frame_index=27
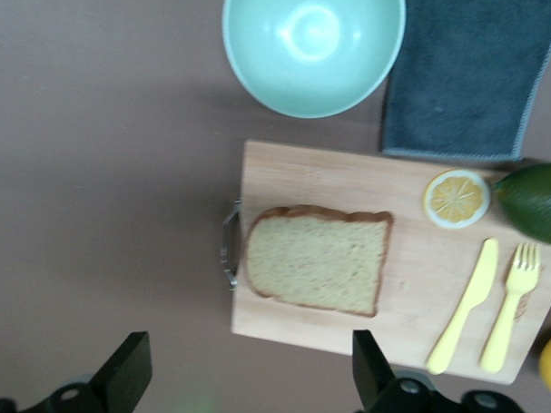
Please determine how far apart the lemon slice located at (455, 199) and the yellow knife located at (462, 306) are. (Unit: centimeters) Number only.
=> 12.3
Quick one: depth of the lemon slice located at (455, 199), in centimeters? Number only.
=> 32.8
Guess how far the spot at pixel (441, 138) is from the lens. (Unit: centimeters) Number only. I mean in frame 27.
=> 31.9
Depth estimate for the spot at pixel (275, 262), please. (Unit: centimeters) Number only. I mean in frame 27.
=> 36.6
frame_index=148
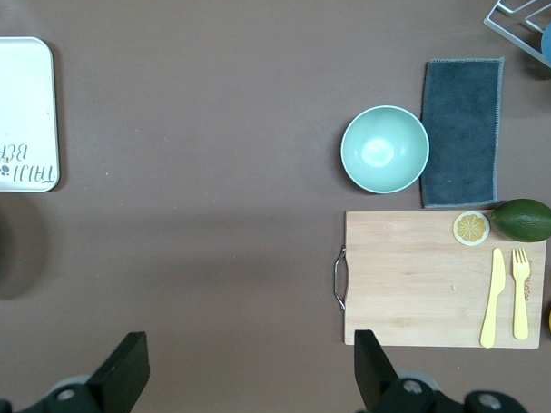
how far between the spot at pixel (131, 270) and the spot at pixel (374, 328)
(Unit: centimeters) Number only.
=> 44.7
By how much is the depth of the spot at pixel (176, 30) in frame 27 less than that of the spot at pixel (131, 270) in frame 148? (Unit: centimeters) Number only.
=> 31.4
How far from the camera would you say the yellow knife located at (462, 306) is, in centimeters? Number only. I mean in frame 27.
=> 36.8
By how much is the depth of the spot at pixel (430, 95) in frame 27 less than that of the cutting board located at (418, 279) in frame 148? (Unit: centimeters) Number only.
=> 28.6
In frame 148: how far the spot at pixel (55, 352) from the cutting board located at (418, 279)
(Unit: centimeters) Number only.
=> 68.6
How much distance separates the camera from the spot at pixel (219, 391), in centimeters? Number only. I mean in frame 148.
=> 64.9
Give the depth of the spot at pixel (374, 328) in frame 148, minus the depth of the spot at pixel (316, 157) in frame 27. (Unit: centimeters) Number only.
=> 26.9
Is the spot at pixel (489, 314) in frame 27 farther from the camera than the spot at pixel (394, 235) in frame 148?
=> no
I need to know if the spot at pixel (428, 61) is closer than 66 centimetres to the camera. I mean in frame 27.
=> yes
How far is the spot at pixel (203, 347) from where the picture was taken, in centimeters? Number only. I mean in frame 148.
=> 64.3
